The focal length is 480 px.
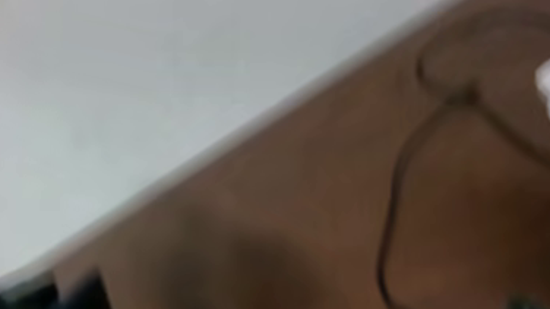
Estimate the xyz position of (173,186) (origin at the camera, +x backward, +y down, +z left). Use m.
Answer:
(-0.747, 0.052, 0.163)

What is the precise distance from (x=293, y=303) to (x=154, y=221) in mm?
328

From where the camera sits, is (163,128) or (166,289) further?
(163,128)

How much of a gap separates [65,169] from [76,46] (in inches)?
8.58

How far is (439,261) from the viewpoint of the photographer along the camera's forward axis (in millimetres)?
402

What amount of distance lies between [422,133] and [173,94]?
332 mm

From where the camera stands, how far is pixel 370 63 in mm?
626

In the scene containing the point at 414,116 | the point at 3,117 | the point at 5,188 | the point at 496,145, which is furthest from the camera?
the point at 5,188

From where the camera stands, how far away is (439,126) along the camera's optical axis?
49.1 centimetres

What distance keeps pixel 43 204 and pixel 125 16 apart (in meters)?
0.373

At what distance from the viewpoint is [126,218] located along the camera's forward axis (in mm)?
780

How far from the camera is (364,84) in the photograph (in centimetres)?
60.7

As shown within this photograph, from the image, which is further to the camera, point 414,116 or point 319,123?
point 319,123

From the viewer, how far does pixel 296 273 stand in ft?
1.598

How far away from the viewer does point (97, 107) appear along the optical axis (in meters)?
0.652

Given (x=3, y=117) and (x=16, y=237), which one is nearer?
(x=3, y=117)

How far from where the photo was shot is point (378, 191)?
0.489 metres

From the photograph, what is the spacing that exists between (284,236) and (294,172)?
0.092 meters

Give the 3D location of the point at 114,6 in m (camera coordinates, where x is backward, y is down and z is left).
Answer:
(-0.565, -0.176, 0.192)

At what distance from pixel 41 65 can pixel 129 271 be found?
31.0cm

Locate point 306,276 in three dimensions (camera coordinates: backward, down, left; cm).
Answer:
(-47.8, 12.3, -3.1)

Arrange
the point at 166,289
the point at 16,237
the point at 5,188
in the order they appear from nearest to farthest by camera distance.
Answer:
the point at 166,289 < the point at 5,188 < the point at 16,237

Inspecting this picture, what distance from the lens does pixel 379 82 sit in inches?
23.33
